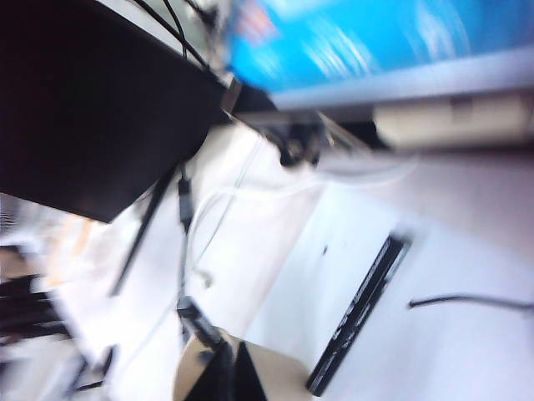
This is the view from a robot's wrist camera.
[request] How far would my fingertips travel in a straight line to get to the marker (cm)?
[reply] 21.7 centimetres in a straight line.
